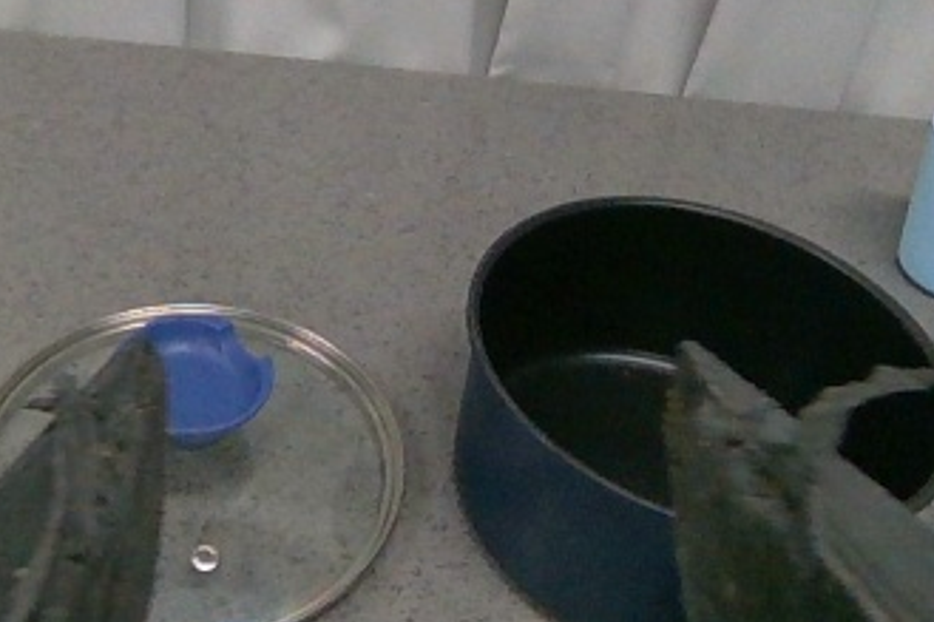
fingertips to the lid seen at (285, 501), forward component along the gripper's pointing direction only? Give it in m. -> 0.233 m
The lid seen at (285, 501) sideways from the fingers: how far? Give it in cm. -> 1.5 cm to the left
